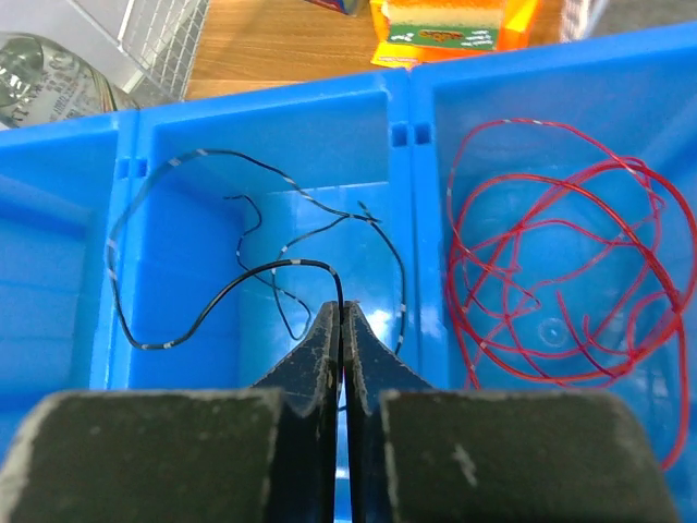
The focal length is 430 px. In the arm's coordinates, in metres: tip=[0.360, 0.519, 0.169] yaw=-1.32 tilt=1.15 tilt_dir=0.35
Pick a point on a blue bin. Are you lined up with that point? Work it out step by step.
Blue bin: pixel (623, 89)
Where the gripper would land if lowered vertically: (391, 342)
Gap right in the picture ≈ 0.128 m
Gap up in the picture ≈ 0.111 m
Picture right, in the arm's axes = (cos(yaw), sin(yaw)) = (cos(-1.32), sin(-1.32)) = (0.248, -0.969)
Picture up, in the arm's axes = (-sin(yaw), cos(yaw)) = (0.969, 0.248)
Move = gap right * picture right + gap up * picture up = 0.128 * (0.248, -0.969) + 0.111 * (0.969, 0.248) = (0.139, -0.097) m
Target = tip + move = (0.360, 0.519) + (0.139, -0.097) = (0.499, 0.422) m
Distance to move = sqrt(0.139^2 + (-0.097)^2) = 0.169 m
Lined up (within 0.02 m)? 0.169 >= 0.02, so no
